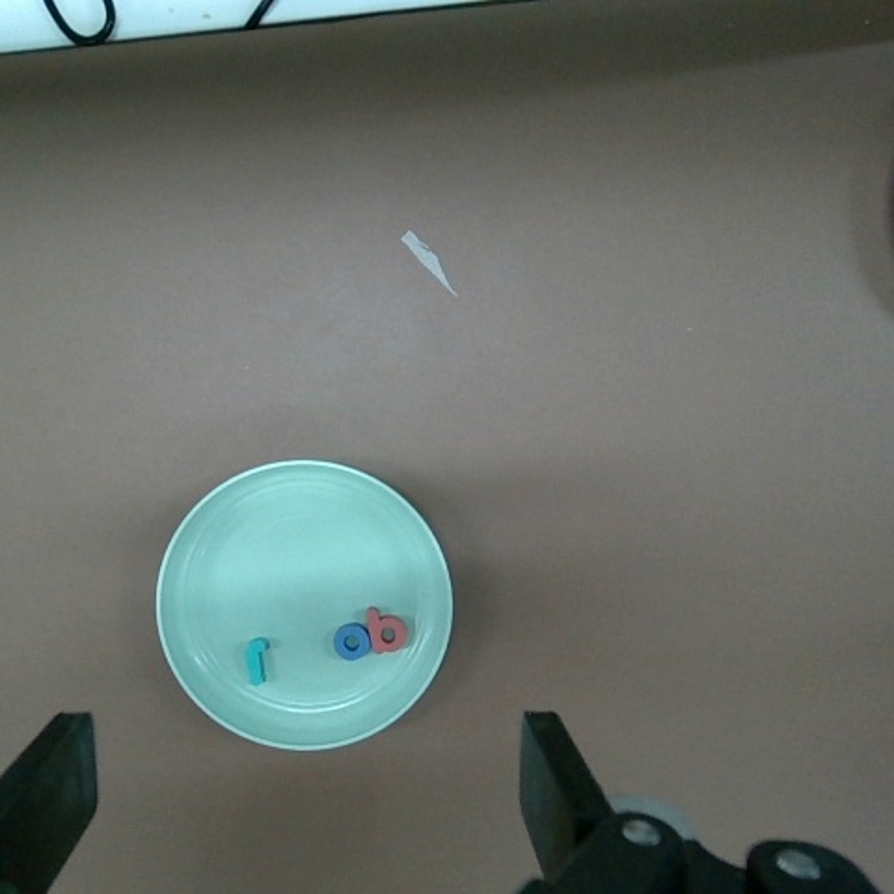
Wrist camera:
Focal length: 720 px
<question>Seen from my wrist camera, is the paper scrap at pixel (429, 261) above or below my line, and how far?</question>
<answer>16.4 cm up</answer>
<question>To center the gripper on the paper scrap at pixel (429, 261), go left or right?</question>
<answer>right</answer>
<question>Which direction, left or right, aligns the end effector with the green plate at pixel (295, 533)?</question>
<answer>left</answer>
